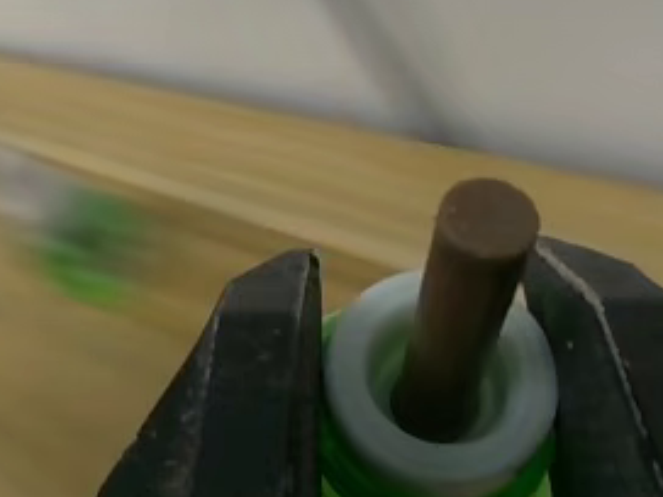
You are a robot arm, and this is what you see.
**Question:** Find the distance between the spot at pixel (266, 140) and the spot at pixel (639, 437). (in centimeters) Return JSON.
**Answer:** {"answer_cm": 38.6}

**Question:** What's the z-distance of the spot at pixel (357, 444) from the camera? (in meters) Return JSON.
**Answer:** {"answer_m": 0.080}

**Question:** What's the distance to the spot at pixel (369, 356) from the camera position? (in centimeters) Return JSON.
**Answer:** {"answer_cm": 8.6}

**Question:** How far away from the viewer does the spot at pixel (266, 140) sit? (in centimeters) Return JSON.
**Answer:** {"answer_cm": 44.5}

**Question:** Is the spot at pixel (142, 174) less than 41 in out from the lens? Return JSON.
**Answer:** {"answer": true}

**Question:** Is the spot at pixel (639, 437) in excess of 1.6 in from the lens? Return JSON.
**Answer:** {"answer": true}

